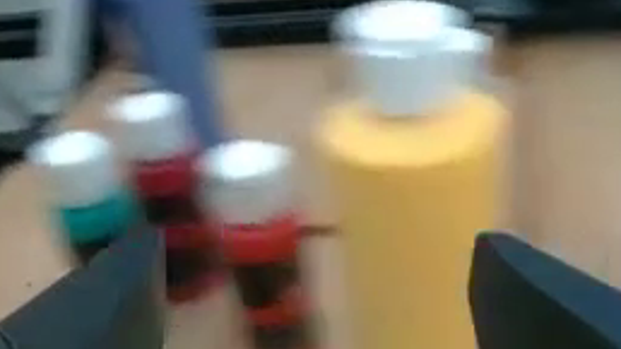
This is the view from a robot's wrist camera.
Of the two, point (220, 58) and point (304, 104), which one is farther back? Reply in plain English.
I'd go with point (220, 58).
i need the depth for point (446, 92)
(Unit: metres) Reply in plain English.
That's 0.201 m.
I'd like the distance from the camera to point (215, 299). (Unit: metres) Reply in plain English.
Close to 0.372 m.
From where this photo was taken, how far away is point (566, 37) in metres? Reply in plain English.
I'd say 0.569 m.
